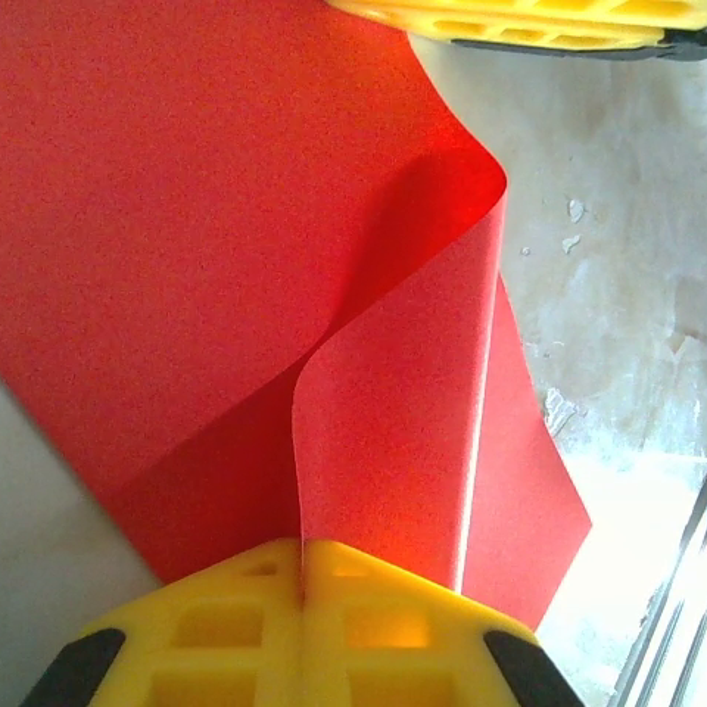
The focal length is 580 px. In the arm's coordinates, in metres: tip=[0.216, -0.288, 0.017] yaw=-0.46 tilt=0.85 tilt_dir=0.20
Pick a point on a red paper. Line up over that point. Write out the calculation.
Red paper: pixel (201, 220)
Where the gripper would land: (287, 563)
Offset right in the image ≈ -0.019 m
Offset up in the image ≈ 0.054 m
Image right, in the arm's axes = (cos(yaw), sin(yaw)) = (cos(-0.46), sin(-0.46)) = (0.896, -0.444)
Image up, in the arm's axes = (-sin(yaw), cos(yaw)) = (0.444, 0.896)
Move = offset right · image right + offset up · image up = -0.019 · (0.896, -0.444) + 0.054 · (0.444, 0.896) = (0.007, 0.057) m
Target = tip + move = (0.216, -0.288) + (0.007, 0.057) = (0.223, -0.231) m
Distance to move = √(0.007² + 0.057²) = 0.057 m
Lined up before moving (within 0.02 m)? 0.057 ≥ 0.02, so no
